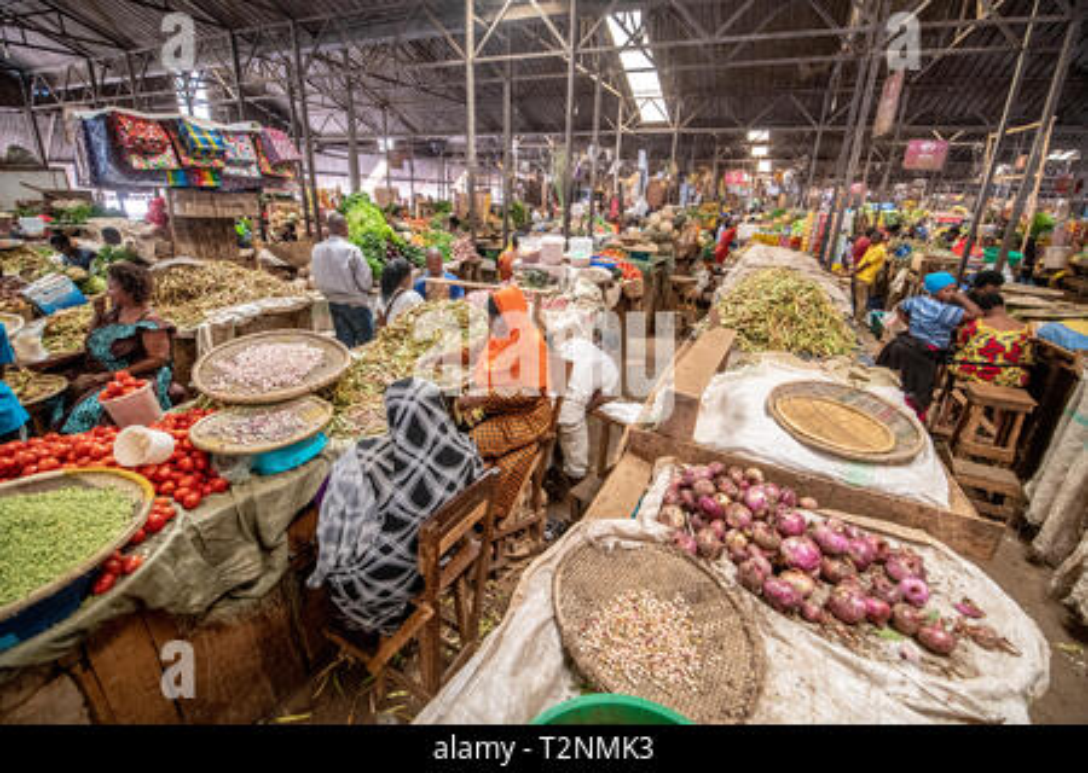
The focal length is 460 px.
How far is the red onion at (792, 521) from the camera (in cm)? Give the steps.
Edges: (776, 523), (807, 523)
Actual size ≈ 13.8 cm
Size in the image = 807 − 776 = 31 px
Depth = focal length × actual size / size in the image = 460 × 13.8 / 31 = 204.8 cm
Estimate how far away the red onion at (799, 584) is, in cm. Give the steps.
Edges: (783, 571), (810, 596)
Actual size ≈ 14.4 cm
Size in the image = √((810 − 783)² + (596 − 571)²) = 37 px
Depth = focal length × actual size / size in the image = 460 × 14.4 / 37 = 179.0 cm
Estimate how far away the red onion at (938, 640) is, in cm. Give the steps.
Edges: (915, 639), (956, 639)
Actual size ≈ 14.2 cm
Size in the image = 956 − 915 = 41 px
Depth = focal length × actual size / size in the image = 460 × 14.2 / 41 = 159.3 cm
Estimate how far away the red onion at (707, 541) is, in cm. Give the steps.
Edges: (708, 528), (708, 559)
Actual size ≈ 13.2 cm
Size in the image = 559 − 528 = 31 px
Depth = focal length × actual size / size in the image = 460 × 13.2 / 31 = 195.9 cm
